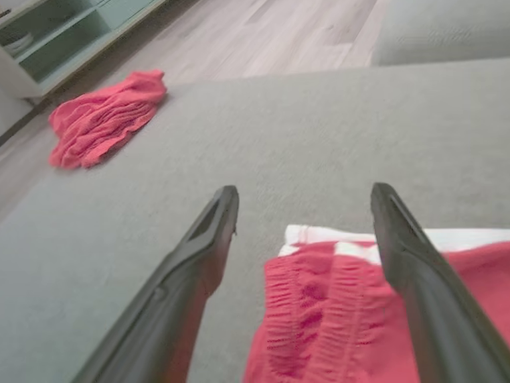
Q1. For a two-finger grasp, how wide is the garment seen at [95, 122]?
A1. 0.162 m.

